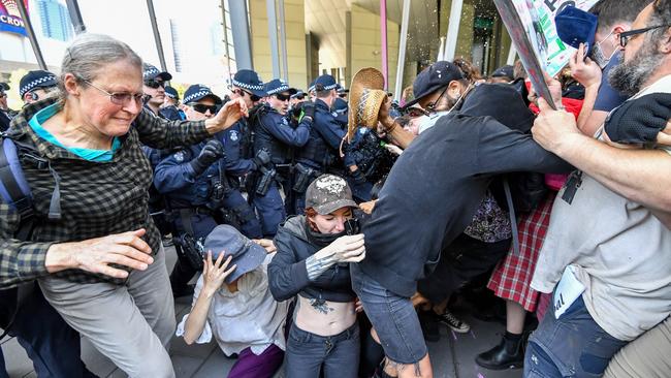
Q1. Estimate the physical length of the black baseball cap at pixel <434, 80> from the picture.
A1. The true length of the black baseball cap at pixel <434, 80>, not its pixel size, is 0.27 meters.

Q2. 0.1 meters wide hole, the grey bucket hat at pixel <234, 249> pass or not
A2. Nope

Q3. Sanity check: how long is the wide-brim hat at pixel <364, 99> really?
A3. Measured end to end, the wide-brim hat at pixel <364, 99> is approximately 0.34 meters.

